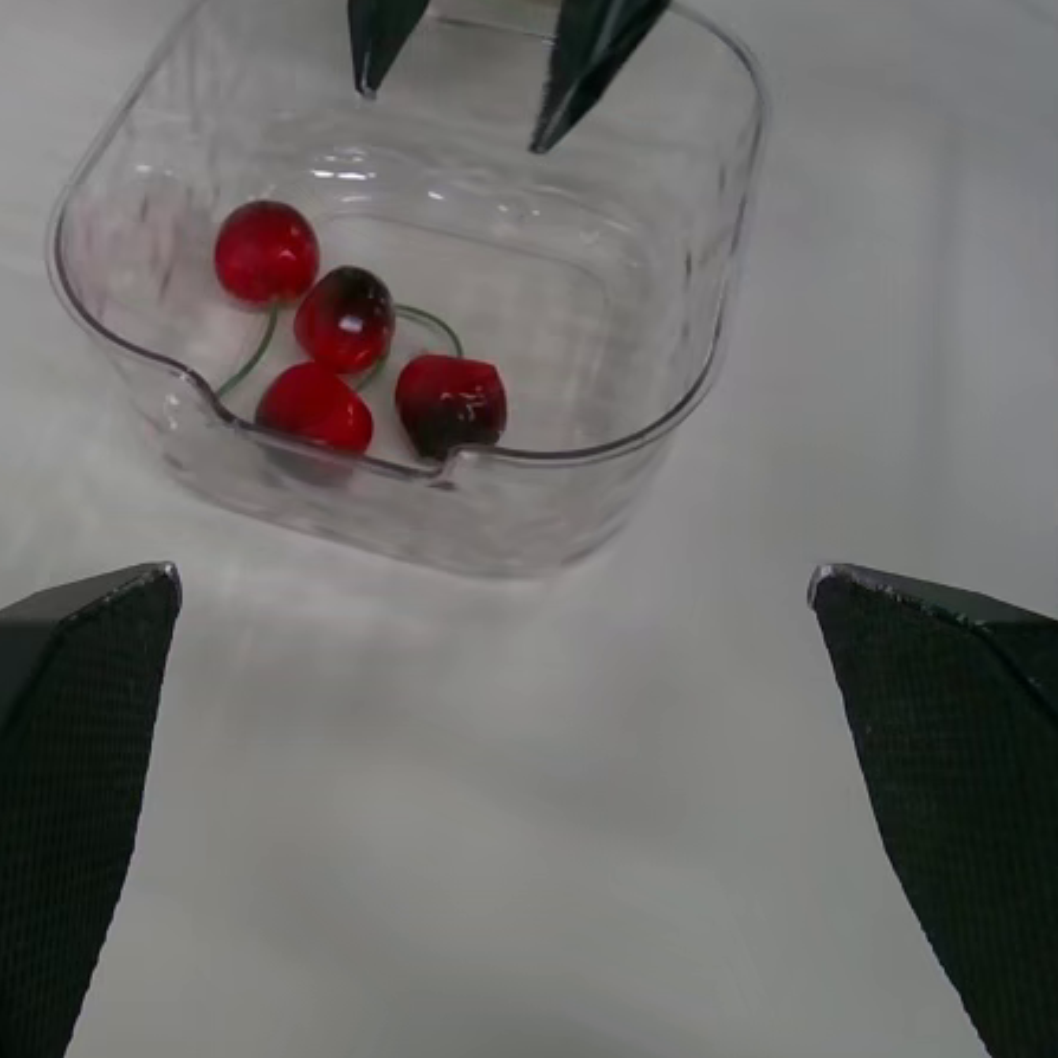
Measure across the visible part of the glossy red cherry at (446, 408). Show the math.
Actual size ~ 2.9 cm
Opposite edges: (396, 408), (505, 408)
Size in pixels = 505 - 396 = 109 px
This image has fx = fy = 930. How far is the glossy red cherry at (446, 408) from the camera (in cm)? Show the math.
Depth = focal length * actual size / size in pixels = 930 * 2.9 / 109 = 24.7 cm
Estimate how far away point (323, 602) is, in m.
0.24
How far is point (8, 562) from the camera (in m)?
0.25
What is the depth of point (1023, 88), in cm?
34.9
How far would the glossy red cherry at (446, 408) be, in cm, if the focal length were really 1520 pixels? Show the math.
Depth = focal length * actual size / size in pixels = 1520 * 2.9 / 109 = 40.4 cm
